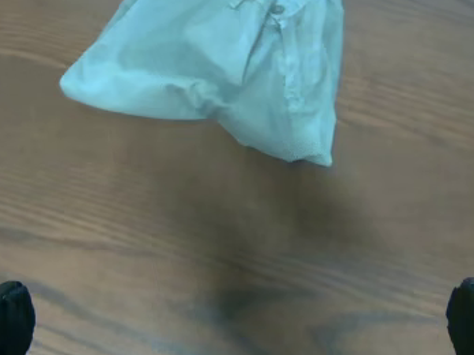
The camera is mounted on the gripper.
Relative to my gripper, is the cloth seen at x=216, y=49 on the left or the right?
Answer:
Left.
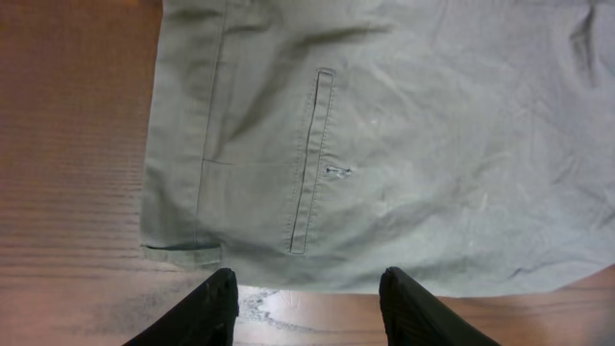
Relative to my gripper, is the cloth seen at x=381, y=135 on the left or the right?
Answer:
Right.
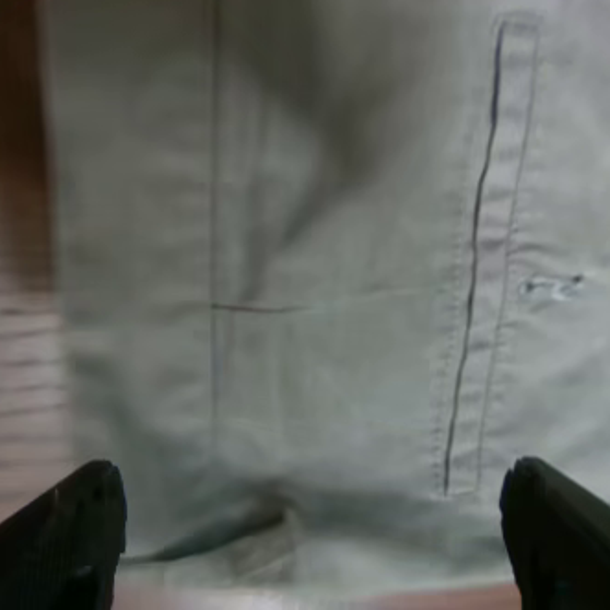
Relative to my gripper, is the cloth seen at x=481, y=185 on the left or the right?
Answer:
Right.
